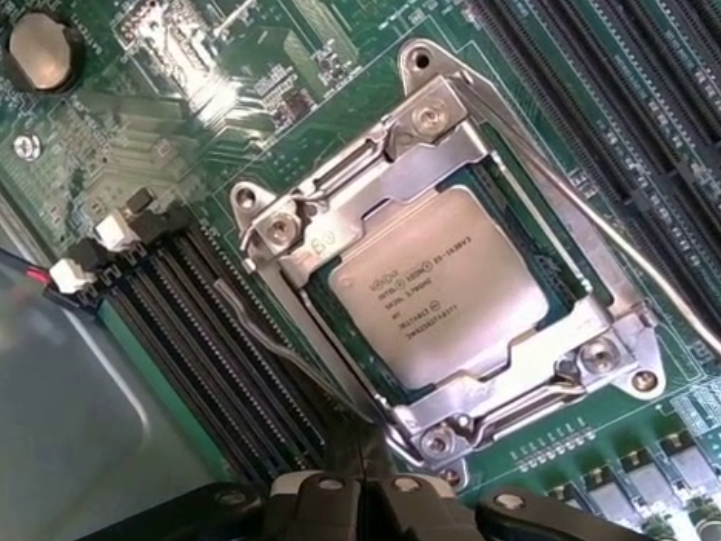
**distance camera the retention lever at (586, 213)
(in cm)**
14

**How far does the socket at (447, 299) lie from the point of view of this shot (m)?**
0.15

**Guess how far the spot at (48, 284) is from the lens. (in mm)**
167

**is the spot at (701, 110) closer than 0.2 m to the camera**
yes

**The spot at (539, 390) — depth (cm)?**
15

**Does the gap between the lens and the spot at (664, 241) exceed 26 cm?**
no

